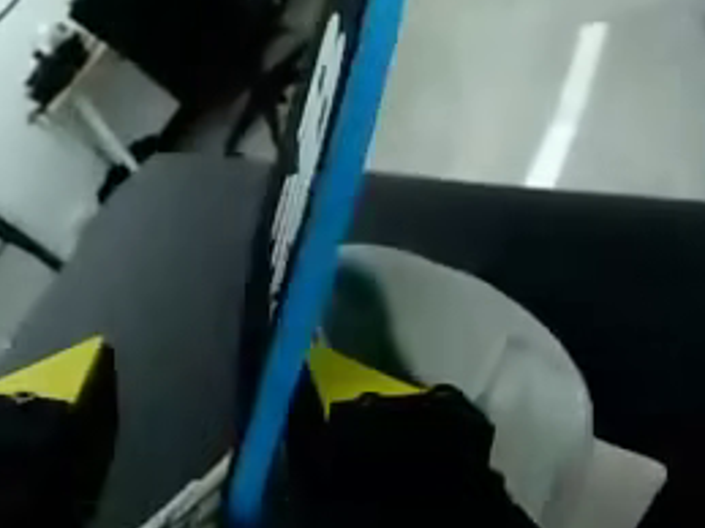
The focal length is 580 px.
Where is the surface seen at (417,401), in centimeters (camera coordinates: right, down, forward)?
(1.1, 2.2, 9.2)

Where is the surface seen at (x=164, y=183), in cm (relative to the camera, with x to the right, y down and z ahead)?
(-19.9, -8.3, 58.3)

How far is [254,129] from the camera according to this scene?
7.625ft

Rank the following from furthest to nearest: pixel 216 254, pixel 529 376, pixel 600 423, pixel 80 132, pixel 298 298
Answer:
pixel 80 132 → pixel 216 254 → pixel 600 423 → pixel 529 376 → pixel 298 298

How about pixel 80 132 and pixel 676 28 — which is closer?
pixel 676 28

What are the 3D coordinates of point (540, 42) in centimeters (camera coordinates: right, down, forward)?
(55.6, -57.9, 148.2)

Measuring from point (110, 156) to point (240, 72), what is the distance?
1.056 m

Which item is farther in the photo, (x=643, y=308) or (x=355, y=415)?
(x=643, y=308)

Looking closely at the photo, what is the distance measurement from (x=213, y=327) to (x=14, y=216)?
8.713ft

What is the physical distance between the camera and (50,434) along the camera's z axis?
7.5 cm

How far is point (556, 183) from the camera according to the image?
1.225 meters

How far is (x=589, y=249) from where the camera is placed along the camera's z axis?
221 mm

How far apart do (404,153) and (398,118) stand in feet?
0.576

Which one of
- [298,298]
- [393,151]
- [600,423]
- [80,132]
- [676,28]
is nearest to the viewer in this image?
[298,298]

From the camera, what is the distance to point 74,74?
6.996 feet

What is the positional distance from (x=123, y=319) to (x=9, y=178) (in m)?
2.501

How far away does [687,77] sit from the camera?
106.9 cm

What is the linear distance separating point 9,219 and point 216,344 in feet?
8.757

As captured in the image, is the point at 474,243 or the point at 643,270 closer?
the point at 643,270

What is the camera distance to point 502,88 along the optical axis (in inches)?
59.52

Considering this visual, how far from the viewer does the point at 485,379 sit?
0.132 m

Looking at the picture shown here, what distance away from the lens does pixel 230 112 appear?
2.514 metres

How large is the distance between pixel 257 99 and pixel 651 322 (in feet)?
7.231
